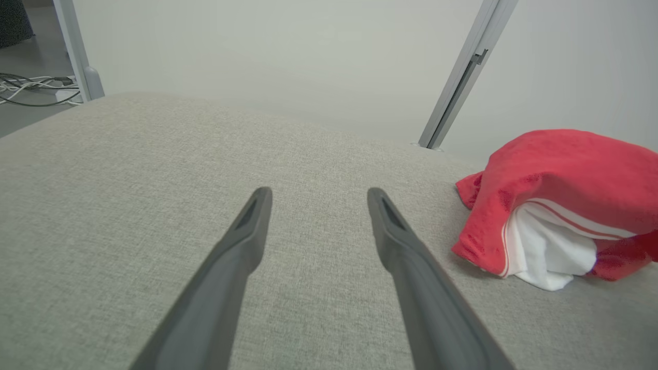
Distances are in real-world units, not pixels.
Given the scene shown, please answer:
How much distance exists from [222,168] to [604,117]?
0.88m

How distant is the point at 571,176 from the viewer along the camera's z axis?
7.06 inches

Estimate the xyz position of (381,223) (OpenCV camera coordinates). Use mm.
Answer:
(18, 13, 86)

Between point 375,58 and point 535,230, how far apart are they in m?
0.52

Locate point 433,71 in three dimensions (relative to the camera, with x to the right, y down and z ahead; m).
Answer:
(0.251, -0.272, 0.596)

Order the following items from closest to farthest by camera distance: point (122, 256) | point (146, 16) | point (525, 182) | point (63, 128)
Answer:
point (122, 256)
point (525, 182)
point (63, 128)
point (146, 16)

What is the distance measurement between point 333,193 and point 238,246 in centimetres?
18.6

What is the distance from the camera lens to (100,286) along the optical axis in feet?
0.50

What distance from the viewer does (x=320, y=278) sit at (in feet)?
0.60

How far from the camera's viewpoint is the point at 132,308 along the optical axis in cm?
14.7

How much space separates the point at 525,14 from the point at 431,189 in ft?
1.71

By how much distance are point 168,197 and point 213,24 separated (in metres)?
0.58

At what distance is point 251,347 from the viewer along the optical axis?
14.5 cm

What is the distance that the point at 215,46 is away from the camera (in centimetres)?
63.1

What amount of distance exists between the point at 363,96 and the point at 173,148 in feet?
1.64

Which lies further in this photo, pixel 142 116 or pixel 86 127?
pixel 142 116

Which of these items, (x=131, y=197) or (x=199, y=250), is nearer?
(x=199, y=250)

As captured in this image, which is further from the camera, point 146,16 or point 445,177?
point 146,16

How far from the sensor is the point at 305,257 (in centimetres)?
19.4

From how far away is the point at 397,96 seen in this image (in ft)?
2.11

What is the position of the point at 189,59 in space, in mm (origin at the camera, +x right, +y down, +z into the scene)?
(-376, -338, 661)

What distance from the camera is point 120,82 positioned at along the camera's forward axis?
2.411 ft

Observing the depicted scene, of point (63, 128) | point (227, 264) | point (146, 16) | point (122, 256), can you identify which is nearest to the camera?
point (227, 264)
